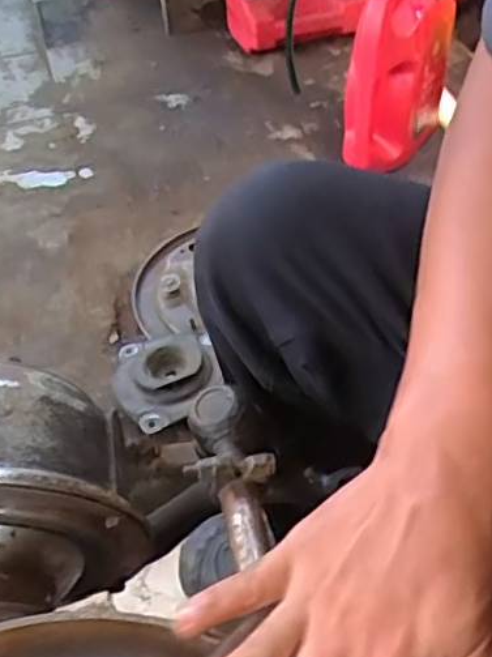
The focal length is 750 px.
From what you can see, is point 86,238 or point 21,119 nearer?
point 86,238

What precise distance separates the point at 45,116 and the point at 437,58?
2.324ft

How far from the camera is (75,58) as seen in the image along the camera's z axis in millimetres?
1540

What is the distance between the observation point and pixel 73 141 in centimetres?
132.9

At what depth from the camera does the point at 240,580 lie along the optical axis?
33.8cm

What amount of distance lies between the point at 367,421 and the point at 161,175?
34.17 inches

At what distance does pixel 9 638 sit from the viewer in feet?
1.14

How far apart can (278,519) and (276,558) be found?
0.405ft

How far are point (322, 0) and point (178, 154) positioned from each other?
1.350 ft

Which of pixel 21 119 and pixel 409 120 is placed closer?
pixel 409 120

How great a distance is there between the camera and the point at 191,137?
131.5cm

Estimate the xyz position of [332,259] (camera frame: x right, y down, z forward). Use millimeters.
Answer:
(50, -40, 435)

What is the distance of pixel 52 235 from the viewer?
111.9cm

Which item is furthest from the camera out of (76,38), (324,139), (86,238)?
(76,38)

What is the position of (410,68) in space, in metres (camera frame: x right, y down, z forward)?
(0.236, -0.373, 1.083)

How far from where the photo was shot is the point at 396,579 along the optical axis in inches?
12.03

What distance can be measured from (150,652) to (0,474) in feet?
0.38

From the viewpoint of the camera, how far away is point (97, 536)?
1.393ft

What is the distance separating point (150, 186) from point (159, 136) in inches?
5.69

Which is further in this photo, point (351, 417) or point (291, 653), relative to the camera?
point (351, 417)

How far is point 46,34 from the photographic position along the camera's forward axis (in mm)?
1603

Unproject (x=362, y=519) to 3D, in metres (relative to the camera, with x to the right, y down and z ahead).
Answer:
(0.050, 0.082, 0.326)

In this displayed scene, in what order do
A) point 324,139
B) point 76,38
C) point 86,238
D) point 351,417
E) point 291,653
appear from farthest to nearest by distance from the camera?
point 76,38 → point 324,139 → point 86,238 → point 351,417 → point 291,653
